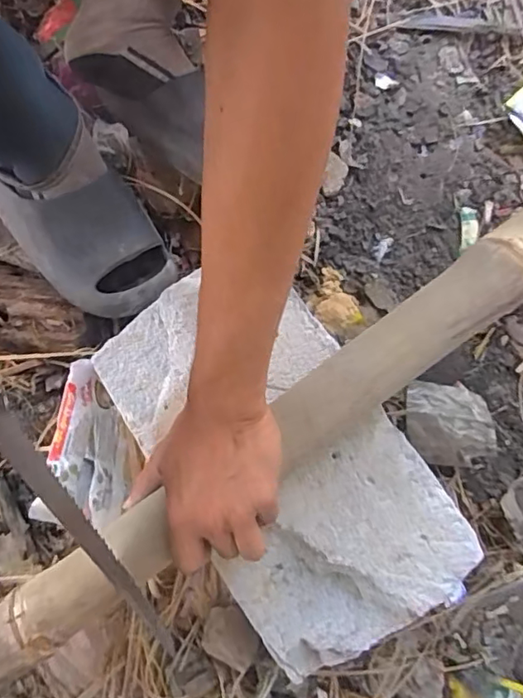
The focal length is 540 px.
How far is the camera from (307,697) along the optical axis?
54.5 centimetres

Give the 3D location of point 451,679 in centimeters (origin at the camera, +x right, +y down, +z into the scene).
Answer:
(17.7, 31.8, 60.2)

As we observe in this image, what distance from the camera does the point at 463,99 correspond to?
653mm

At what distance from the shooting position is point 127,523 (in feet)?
1.47

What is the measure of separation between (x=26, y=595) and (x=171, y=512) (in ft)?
0.46

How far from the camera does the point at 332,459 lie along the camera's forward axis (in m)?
0.49

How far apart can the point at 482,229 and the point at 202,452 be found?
41.9 cm

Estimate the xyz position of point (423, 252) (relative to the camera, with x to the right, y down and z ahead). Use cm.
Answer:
(17.3, -11.3, 63.3)

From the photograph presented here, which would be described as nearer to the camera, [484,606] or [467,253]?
[467,253]

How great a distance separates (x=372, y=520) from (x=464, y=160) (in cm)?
41.6

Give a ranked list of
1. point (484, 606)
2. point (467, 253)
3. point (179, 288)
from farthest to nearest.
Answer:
point (484, 606)
point (179, 288)
point (467, 253)

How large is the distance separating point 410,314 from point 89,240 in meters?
0.32

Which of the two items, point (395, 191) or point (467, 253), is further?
point (395, 191)

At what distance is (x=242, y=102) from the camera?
0.897 feet

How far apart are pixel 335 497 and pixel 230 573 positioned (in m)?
0.11

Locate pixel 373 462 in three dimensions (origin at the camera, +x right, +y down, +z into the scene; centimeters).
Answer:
(8.9, 9.2, 49.5)

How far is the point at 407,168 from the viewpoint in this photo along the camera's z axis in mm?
634

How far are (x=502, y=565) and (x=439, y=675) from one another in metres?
0.12

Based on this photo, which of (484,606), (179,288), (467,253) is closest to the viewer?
(467,253)

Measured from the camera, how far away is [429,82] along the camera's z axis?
641mm

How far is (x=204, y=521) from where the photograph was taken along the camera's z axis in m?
0.40

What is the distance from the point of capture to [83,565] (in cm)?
43.1
